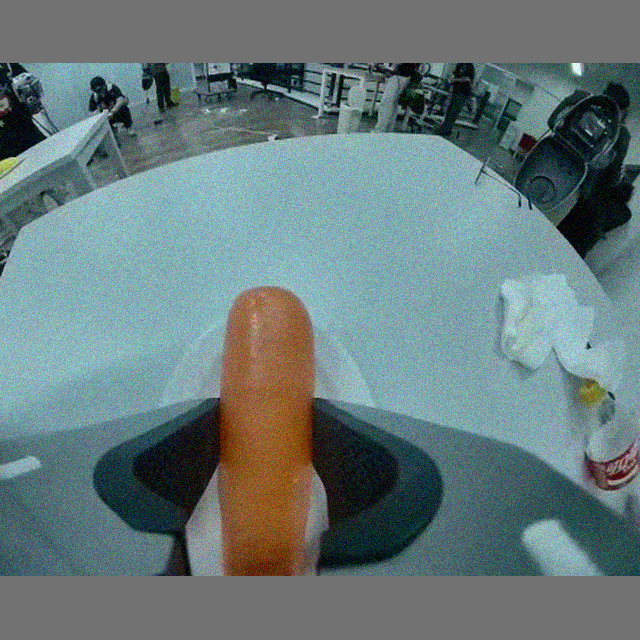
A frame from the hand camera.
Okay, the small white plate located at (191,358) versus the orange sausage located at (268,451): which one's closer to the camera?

the orange sausage

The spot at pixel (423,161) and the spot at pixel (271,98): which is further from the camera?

the spot at pixel (271,98)

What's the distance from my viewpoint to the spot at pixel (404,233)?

25.2cm

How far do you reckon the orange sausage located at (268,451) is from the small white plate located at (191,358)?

10.5cm

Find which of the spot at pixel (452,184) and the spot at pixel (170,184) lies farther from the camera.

the spot at pixel (452,184)

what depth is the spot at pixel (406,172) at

32.7cm

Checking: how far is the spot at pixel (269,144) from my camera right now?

29.2cm

